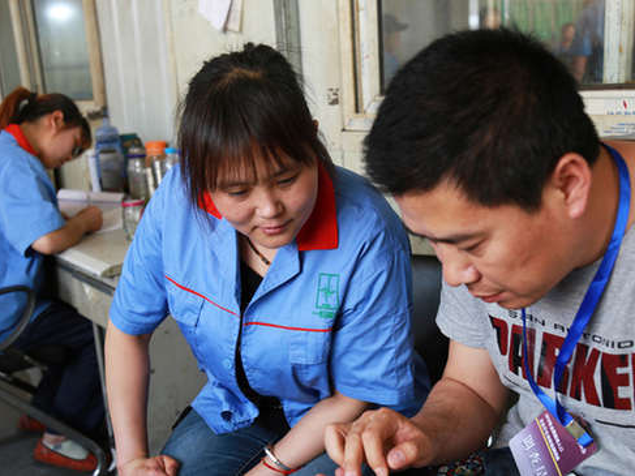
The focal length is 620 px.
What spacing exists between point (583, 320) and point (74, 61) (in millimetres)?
3260

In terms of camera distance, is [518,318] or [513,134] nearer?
[513,134]

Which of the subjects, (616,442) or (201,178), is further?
(201,178)

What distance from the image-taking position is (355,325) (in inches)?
44.6

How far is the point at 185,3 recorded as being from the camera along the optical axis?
92.7 inches

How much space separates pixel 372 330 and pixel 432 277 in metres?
0.28

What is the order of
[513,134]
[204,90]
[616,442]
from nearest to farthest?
[513,134]
[616,442]
[204,90]

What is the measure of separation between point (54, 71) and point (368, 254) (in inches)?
122

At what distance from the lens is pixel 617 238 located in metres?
0.74

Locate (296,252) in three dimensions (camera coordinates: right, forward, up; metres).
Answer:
(-0.04, 1.14, -0.03)

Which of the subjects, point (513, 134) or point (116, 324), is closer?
point (513, 134)

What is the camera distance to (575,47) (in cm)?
145

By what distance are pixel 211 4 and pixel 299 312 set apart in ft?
4.91

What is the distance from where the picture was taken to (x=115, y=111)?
315 cm

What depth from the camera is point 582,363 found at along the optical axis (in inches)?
32.9

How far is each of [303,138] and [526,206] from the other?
46cm

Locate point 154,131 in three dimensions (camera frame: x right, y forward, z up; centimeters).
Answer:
(-76, 288, 50)

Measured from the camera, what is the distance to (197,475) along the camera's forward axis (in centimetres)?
120

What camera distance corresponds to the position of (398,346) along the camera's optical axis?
3.73 ft

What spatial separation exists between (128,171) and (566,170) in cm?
237

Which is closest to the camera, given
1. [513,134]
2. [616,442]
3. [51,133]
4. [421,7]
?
[513,134]

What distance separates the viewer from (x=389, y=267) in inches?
44.7

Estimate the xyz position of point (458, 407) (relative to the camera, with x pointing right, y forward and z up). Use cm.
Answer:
(23, 101, -27)
